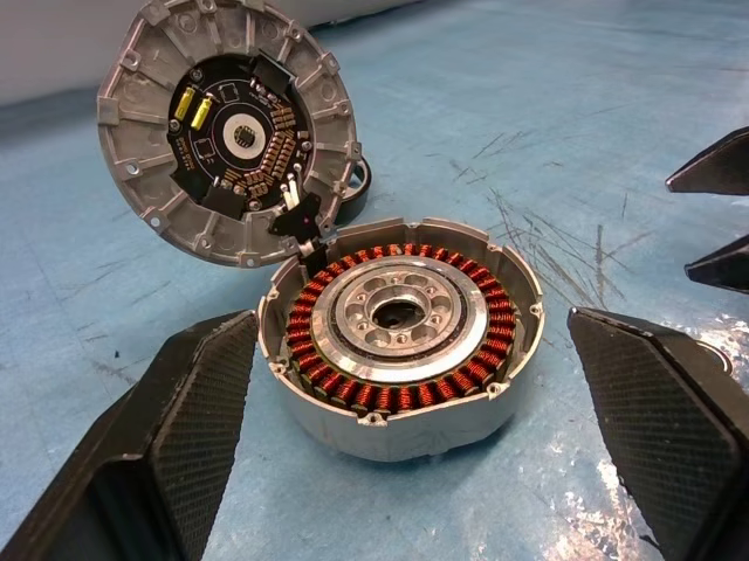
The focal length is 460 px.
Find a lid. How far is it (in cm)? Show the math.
Location: (227, 127)
Edge pixels: (110, 72), (346, 185)
Span in pixels = √((346 - 110)² + (185 - 72)²) = 262 px
Physical span ≈ 8.8 cm
Distance from the camera = focal length × physical span / span in pixels = 460 × 8.8 / 262 = 15.5 cm
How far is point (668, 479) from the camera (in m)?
0.07
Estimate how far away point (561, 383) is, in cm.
16.4
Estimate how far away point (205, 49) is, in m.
0.15
